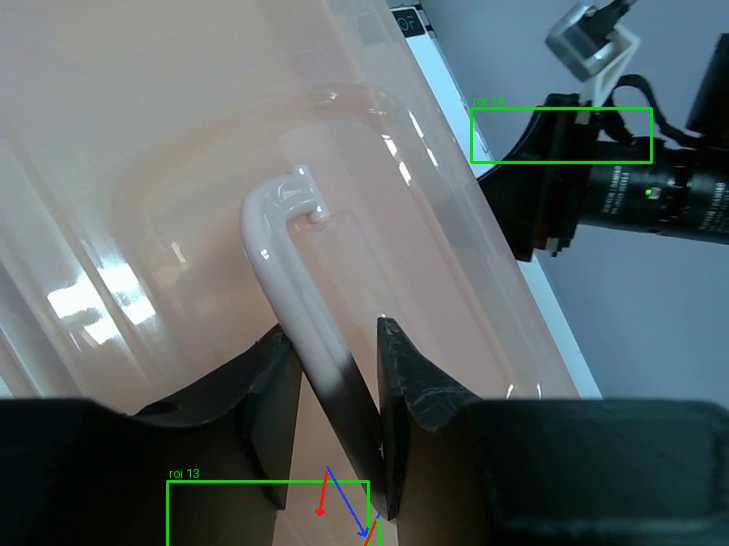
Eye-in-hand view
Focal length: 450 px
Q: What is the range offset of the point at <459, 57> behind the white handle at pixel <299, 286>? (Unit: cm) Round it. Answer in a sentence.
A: The point at <459, 57> is farther by 47 cm.
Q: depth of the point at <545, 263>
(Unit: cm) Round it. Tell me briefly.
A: 63 cm or so.
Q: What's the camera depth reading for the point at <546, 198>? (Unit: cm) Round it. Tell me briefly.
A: 27 cm or so.
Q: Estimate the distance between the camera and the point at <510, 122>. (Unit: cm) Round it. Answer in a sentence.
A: It's roughly 58 cm from the lens.
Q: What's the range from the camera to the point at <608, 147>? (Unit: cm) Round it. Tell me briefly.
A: Estimated at 27 cm.
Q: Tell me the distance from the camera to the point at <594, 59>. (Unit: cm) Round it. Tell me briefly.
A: Close to 27 cm.
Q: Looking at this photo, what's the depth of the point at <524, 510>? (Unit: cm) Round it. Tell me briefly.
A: Close to 3 cm.
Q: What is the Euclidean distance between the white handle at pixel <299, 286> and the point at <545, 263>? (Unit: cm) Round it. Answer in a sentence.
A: I get 58 cm.
